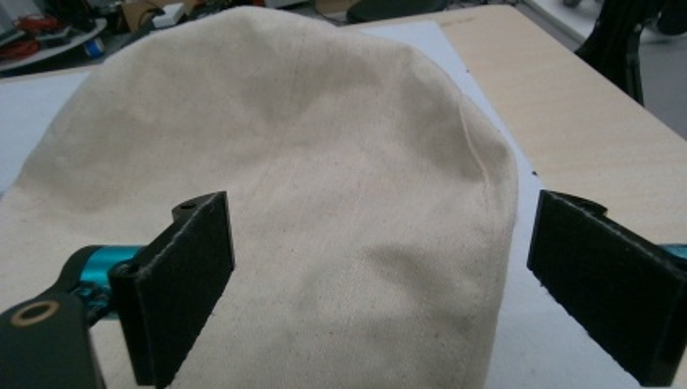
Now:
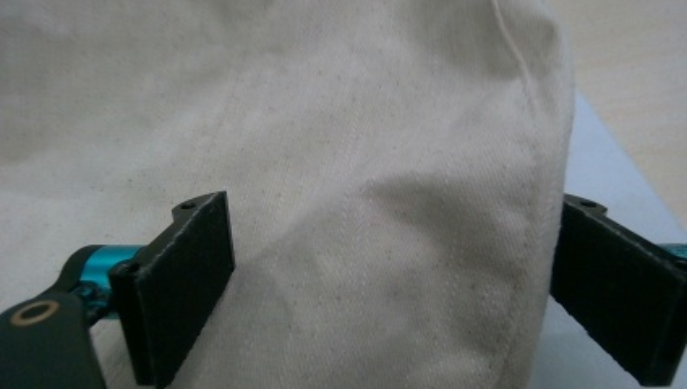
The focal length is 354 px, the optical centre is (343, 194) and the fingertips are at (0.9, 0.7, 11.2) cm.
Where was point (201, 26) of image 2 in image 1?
[250, 123]
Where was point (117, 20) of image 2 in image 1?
[189, 114]
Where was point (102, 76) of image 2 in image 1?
[167, 153]
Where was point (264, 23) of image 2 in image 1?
[298, 124]
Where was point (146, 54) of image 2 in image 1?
[206, 139]
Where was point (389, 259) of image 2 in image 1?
[373, 307]
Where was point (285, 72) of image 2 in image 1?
[309, 160]
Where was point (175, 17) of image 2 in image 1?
[232, 115]
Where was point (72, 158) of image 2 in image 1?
[134, 212]
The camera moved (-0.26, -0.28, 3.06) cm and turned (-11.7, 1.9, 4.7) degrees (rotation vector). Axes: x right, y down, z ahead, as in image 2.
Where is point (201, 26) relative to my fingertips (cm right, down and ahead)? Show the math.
Same point in image 1: (250, 123)
Lens distortion: small
With the camera's turn undone = (250, 123) rotated by (11.7, -1.9, -4.7) degrees = (222, 52)
Parallax in y = 52 - 26 = 26 px
Pixels from centre = 52 - 194 = -142 px
Depth = (focal length * move down - pixels from centre * move ahead) / parallax = (354 * (-0.28) - (-142) * 3.06) / 26 = (-99.12 - (-434.52)) / 26 = 335.4 / 26 = 12.9 cm
Right of the camera = (x - centre x) * depth / focal length = (201 - 343) * 12.9 / 354 = -5.2 cm
Down from the camera = (y - centre y) * depth / focal length = (26 - 194) * 12.9 / 354 = -6.1 cm
From the fingertips = (right, down, depth) - fingertips = (-5.2, -6.1, 12.9) - (0.9, 0.7, 11.2) = (-6.1, -6.8, 1.7) cm
Between the fingers? no
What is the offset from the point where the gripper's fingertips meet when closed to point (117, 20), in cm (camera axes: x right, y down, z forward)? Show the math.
Same point in image 1: (189, 114)
Lens distortion: small
With the camera's turn undone = (189, 114) rotated by (11.7, -1.9, -4.7) degrees = (154, 46)
Parallax in x = 154 - 117 = 37 px
Pixels from centre = 154 - 343 = -189 px
Depth = (focal length * move right - pixels from centre * move ahead) / parallax = (354 * (-0.26) - (-189) * 3.06) / 37 = (-92.04 - (-578.34)) / 37 = 486.3 / 37 = 13.1 cm
Right of the camera = (x - centre x) * depth / focal length = (117 - 343) * 13.1 / 354 = -8.4 cm
Down from the camera = (y - centre y) * depth / focal length = (20 - 194) * 13.1 / 354 = -6.4 cm
From the fingertips = (right, down, depth) - fingertips = (-8.4, -6.4, 13.1) - (0.9, 0.7, 11.2) = (-9.3, -7.1, 1.9) cm
Between the fingers? no
